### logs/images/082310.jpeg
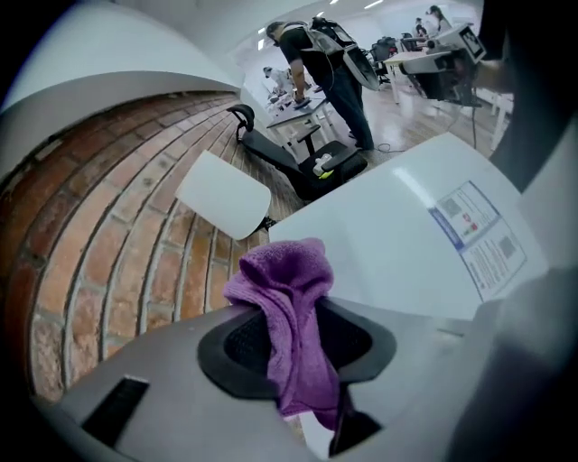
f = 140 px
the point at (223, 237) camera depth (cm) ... 35.8
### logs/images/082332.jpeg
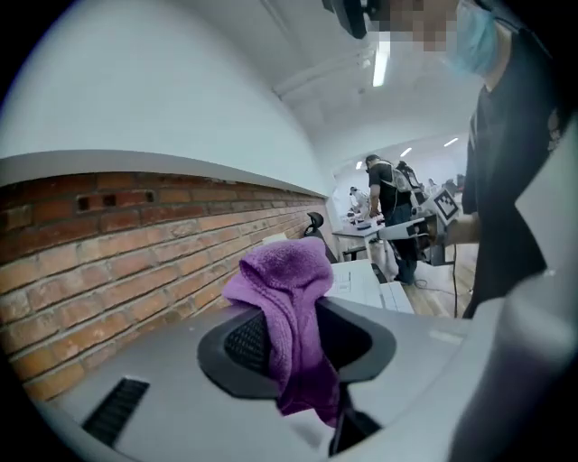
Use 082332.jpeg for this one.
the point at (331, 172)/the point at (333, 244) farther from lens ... point at (331, 172)
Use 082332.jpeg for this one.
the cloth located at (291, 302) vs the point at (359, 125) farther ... point at (359, 125)
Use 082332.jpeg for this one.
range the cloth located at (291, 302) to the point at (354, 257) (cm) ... 158.0
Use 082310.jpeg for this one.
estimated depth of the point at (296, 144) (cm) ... 224.8
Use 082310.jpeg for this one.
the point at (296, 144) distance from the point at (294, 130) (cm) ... 89.2
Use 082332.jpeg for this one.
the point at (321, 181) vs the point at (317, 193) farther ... point at (321, 181)
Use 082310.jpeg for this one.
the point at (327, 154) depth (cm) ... 100.2
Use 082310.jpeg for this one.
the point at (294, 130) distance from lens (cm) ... 275.1
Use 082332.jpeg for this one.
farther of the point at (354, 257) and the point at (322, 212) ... point at (322, 212)
